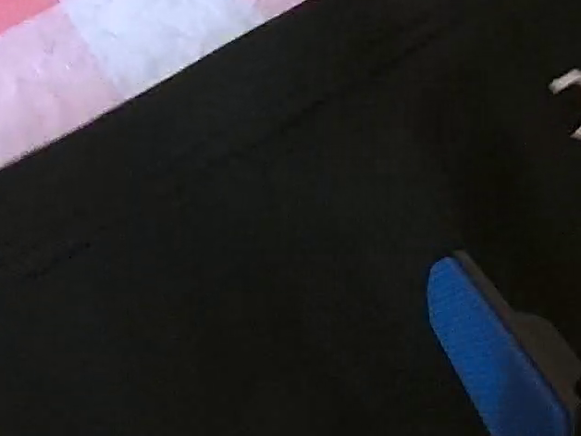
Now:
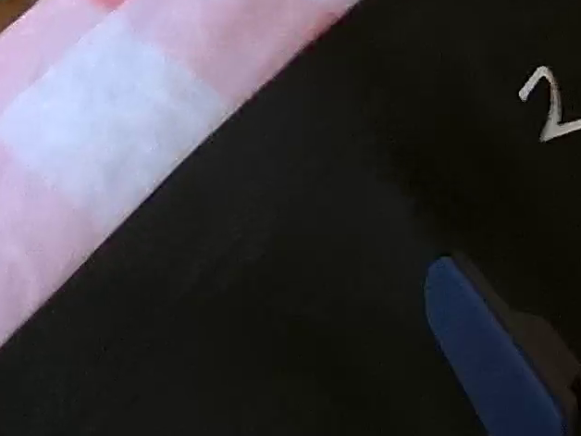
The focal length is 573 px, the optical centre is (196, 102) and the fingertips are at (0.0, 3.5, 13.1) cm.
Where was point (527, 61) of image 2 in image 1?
[566, 63]
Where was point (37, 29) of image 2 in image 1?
out of view
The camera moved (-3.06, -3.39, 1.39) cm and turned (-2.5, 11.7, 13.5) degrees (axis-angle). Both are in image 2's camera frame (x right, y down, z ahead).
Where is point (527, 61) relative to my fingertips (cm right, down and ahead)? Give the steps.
Match in image 1: (566, 63)
Lens distortion: too large to triangulate
Estimated depth ~ 19.0 cm
Right of the camera ~ 12.5 cm
Down from the camera ~ -1.5 cm
Offset = (right, down, depth) - fingertips = (12.5, -1.5, 19.0) - (0.0, 3.5, 13.1) = (12.5, -5.0, 5.9) cm
If I closed now, would that point be between the fingertips? no
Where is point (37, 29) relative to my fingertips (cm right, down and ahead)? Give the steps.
Match in image 1: out of view, so can't triangulate
Estimated depth ~ 18.5 cm
Right of the camera ~ -5.3 cm
Down from the camera ~ -2.4 cm
Offset = (right, down, depth) - fingertips = (-5.3, -2.4, 18.5) - (0.0, 3.5, 13.1) = (-5.3, -5.9, 5.4) cm
If I closed now, would that point be between the fingertips? no
